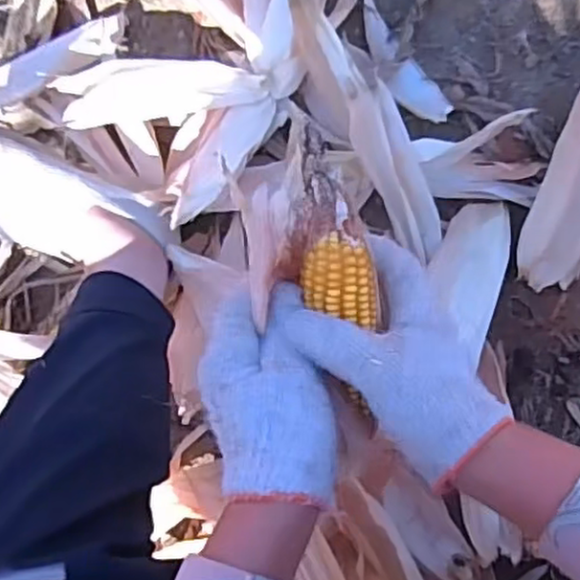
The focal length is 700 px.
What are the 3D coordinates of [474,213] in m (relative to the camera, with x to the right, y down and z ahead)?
(0.195, -0.079, 0.715)

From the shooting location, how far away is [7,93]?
81.4cm

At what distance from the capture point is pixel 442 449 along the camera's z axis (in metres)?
0.353

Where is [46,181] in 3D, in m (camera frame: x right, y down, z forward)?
(-0.201, -0.090, 0.630)

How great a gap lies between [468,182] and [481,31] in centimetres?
18.1

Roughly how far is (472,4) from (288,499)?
63.6 centimetres

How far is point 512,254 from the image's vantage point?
71.6cm

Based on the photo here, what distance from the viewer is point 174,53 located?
33.92 inches

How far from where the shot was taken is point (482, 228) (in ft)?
2.296

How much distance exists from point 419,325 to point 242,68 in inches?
19.14

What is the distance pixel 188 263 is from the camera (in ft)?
2.271

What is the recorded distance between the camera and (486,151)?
72.7 centimetres

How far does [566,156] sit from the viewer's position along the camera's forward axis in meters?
0.669

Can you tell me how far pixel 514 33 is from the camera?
754mm

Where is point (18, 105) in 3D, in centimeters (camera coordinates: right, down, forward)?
(-30.2, -20.7, 85.8)

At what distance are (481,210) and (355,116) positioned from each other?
0.528 ft
